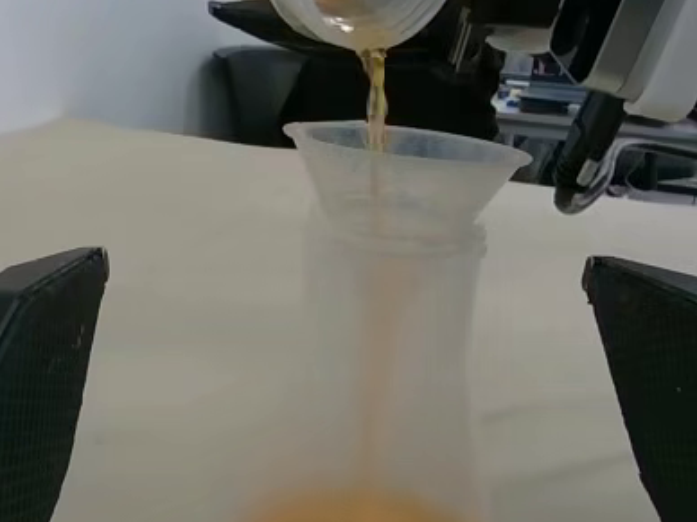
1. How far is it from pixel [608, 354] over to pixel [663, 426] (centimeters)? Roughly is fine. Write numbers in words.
Two centimetres.
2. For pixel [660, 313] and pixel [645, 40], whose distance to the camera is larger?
Pixel [645, 40].
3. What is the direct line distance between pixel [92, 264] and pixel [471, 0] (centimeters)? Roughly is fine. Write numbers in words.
Fourteen centimetres.
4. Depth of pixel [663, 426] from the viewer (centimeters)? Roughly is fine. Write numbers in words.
Eight centimetres.
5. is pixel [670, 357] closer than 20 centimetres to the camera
Yes.
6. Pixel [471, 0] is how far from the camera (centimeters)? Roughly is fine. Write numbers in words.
Twenty centimetres.
